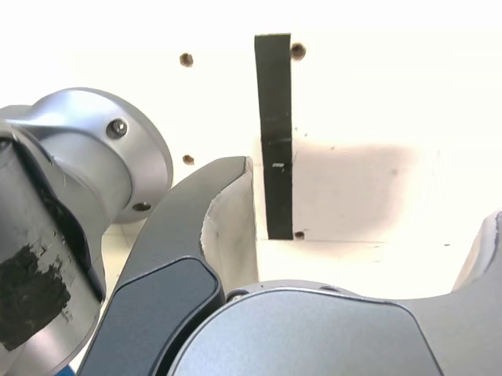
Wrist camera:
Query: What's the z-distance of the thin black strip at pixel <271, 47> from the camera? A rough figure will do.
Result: Roughly 17 centimetres.
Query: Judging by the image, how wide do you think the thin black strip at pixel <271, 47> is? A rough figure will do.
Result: Roughly 2 centimetres.
